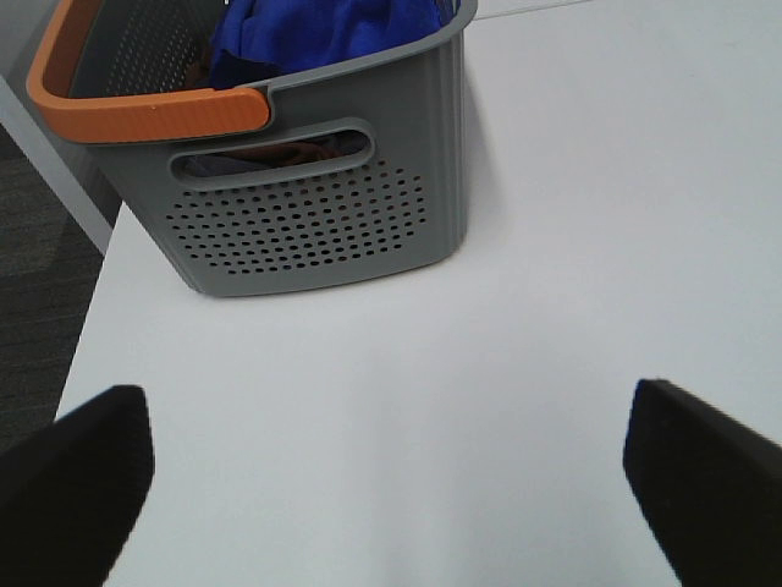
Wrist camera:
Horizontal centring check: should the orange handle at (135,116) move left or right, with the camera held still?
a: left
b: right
b: right
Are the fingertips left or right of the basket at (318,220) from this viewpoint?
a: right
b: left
a: right
